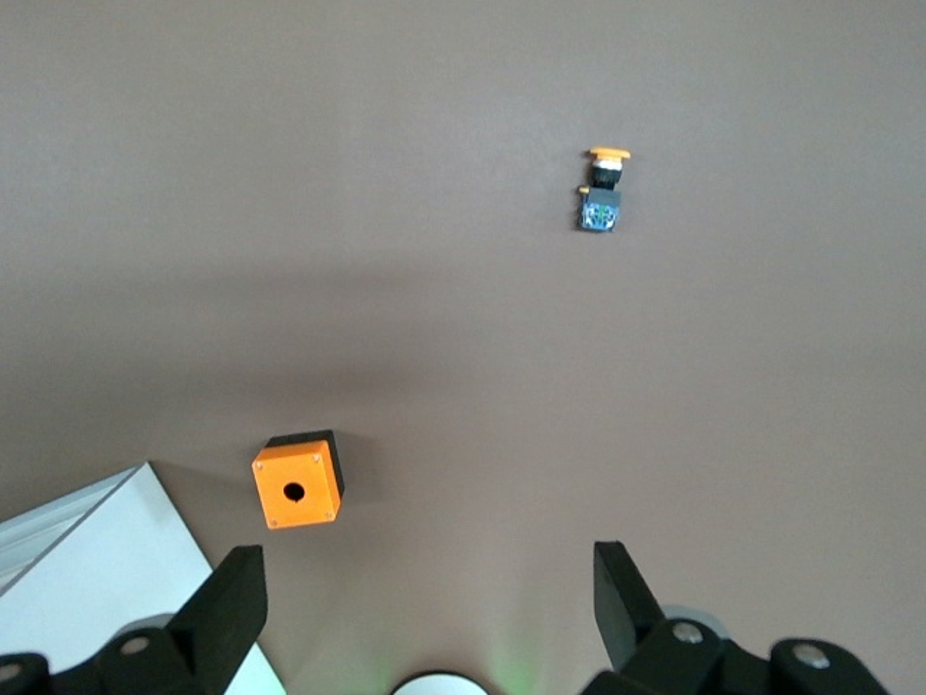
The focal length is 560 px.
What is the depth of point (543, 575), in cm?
68.7
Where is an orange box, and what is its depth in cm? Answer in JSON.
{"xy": [297, 469], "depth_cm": 57.2}
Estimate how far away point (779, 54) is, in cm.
54.0
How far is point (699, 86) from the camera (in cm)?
54.6
